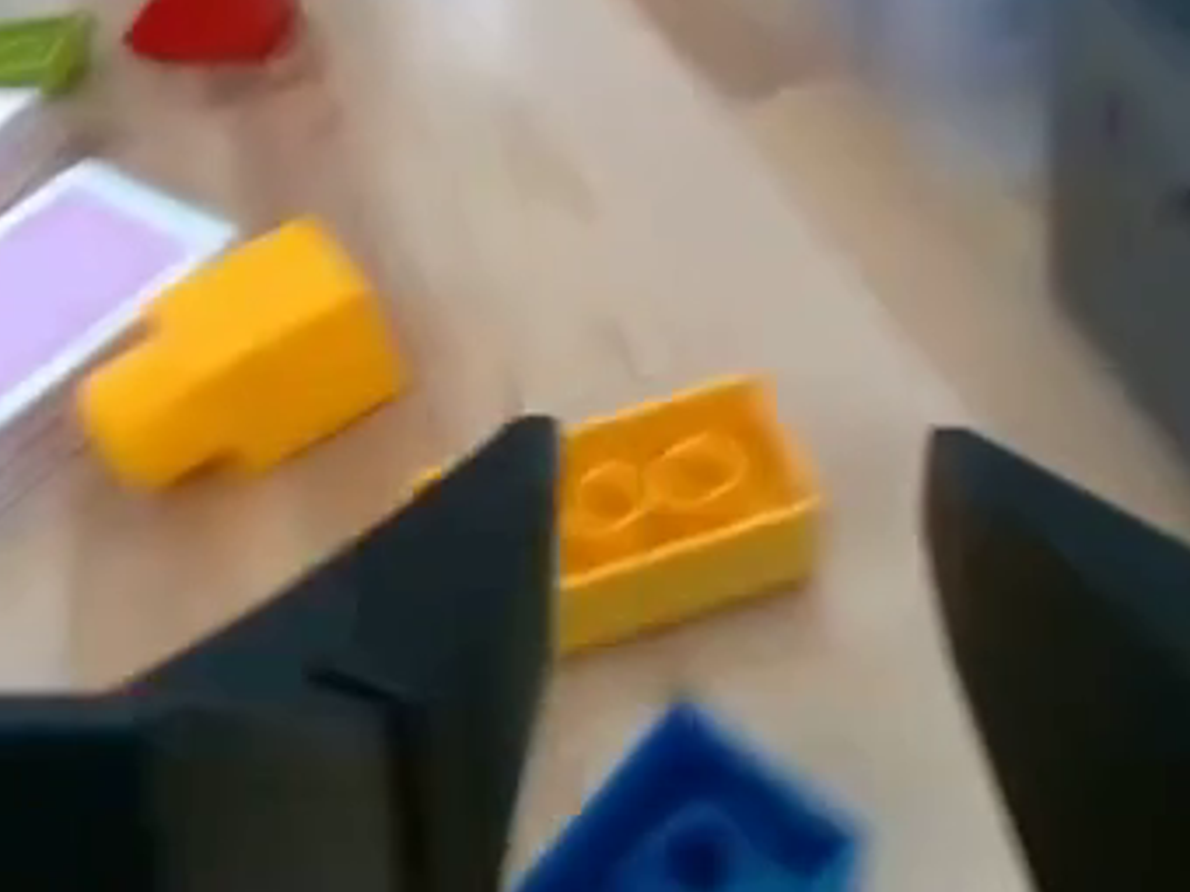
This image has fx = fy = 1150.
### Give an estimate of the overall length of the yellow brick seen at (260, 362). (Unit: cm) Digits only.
6.1

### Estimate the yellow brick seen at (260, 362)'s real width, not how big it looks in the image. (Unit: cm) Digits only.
4.2

